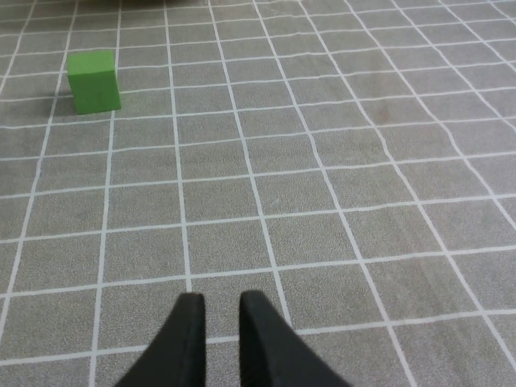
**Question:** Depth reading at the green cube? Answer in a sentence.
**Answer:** It's about 14.5 inches away.

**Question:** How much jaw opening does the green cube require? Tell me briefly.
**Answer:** About 1.4 inches, judging by the image.

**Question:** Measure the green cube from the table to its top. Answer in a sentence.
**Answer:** It stands 1.4 inches high.

